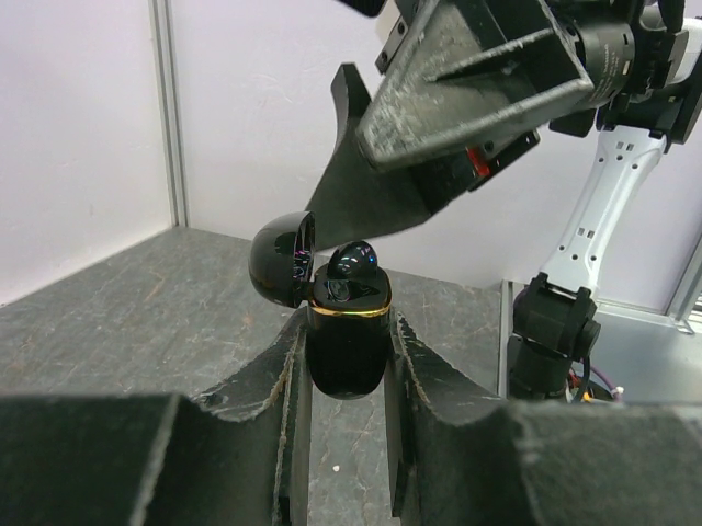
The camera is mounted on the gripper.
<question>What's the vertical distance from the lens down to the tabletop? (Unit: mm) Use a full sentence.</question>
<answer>The lens's height over the tabletop is 365 mm.</answer>
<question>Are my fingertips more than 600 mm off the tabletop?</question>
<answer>No.</answer>
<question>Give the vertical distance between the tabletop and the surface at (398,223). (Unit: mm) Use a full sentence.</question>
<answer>The surface at (398,223) is 291 mm above the tabletop.</answer>
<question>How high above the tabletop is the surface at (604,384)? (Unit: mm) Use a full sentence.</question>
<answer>Relative to the tabletop, the height of the surface at (604,384) is 0 mm.</answer>
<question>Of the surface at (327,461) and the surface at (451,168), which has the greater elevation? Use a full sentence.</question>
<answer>The one that's higher is the surface at (451,168).</answer>
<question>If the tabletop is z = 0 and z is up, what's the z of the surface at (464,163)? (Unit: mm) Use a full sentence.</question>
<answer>The surface at (464,163) is 325 mm above the tabletop.</answer>
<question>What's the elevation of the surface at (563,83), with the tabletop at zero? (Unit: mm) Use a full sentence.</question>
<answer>Relative to the tabletop, the height of the surface at (563,83) is 363 mm.</answer>
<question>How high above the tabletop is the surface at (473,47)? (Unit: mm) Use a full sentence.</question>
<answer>The surface at (473,47) is 371 mm above the tabletop.</answer>
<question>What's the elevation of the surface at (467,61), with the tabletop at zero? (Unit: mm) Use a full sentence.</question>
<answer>Relative to the tabletop, the height of the surface at (467,61) is 367 mm.</answer>
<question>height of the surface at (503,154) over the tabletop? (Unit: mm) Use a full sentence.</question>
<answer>Measured up from the tabletop, the surface at (503,154) is at 331 mm.</answer>
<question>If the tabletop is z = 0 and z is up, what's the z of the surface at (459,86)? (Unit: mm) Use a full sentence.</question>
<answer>Measured up from the tabletop, the surface at (459,86) is at 360 mm.</answer>
